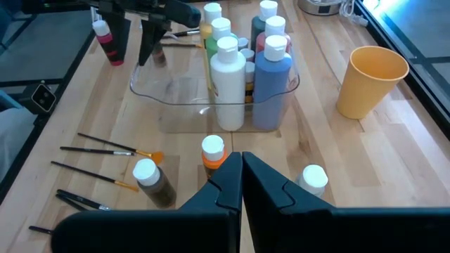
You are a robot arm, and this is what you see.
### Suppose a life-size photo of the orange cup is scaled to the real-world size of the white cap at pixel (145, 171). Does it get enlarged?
no

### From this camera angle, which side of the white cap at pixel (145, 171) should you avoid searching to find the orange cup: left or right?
left

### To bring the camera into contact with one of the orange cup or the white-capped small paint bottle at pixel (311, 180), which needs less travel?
the white-capped small paint bottle

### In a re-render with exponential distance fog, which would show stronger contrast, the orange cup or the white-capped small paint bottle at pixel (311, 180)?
the white-capped small paint bottle

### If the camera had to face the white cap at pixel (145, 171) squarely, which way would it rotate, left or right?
left

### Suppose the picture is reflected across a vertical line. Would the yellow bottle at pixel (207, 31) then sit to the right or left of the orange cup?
right

